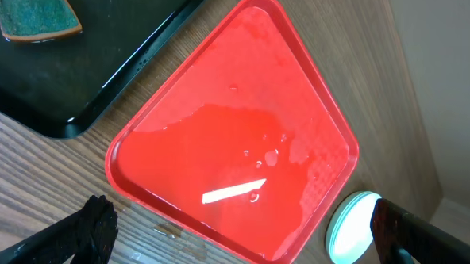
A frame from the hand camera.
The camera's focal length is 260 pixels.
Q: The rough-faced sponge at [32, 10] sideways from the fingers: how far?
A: 0.161 m left.
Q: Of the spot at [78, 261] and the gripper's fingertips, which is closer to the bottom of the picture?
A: The spot at [78, 261].
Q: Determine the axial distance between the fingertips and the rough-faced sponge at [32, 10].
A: 0.142 m.
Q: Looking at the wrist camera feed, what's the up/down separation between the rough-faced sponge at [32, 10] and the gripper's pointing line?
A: 0.063 m up.
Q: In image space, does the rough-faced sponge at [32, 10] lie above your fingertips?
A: Yes.
